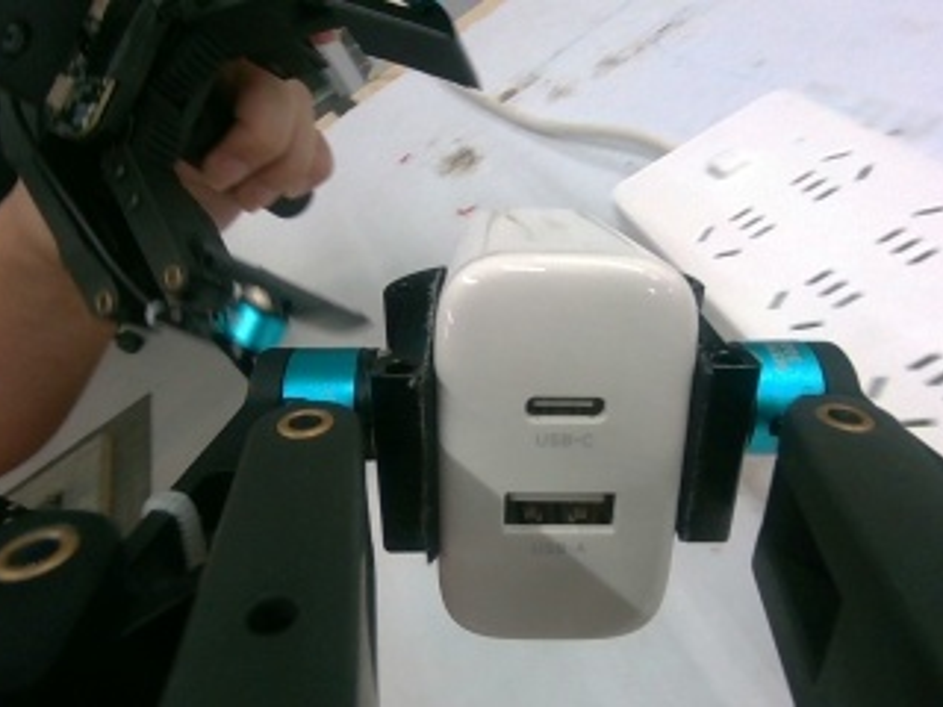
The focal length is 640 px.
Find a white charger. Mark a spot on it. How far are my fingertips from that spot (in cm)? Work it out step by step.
Where the fingertips would meet: at (536, 390), depth ≈ 11.2 cm
White charger: at (567, 325), depth ≈ 8.5 cm
Ahead = object depth - fingertip depth = 8.5 - 11.2 = -2.7 cm
Right of the fingertips ≈ 0.2 cm
Down from the fingertips ≈ -1.0 cm
Total distance = sqrt(ahead^2 + right^2 + down^2) = sqrt((-2.7)^2 + 0.2^2 + (-1.0)^2) = 2.9 cm
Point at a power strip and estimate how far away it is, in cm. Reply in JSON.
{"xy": [847, 245], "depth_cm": 20.3}
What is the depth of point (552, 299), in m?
0.085
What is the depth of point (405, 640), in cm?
21.8
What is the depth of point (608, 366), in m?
0.086
